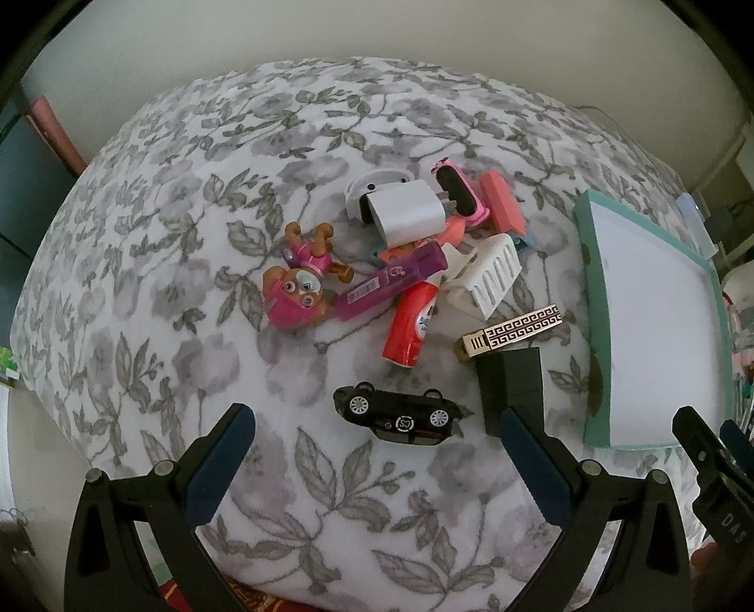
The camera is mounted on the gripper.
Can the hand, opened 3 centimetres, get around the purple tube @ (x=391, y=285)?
Yes

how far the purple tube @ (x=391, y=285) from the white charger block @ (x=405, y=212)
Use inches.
Roughly 1.9 inches

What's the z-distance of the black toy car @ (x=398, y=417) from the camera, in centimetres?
Roughly 15.0 centimetres

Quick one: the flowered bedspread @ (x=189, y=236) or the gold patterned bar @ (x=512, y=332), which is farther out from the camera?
The flowered bedspread

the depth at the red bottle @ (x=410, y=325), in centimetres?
Roughly 16.9 centimetres

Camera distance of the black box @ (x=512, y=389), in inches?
Roughly 5.6 inches

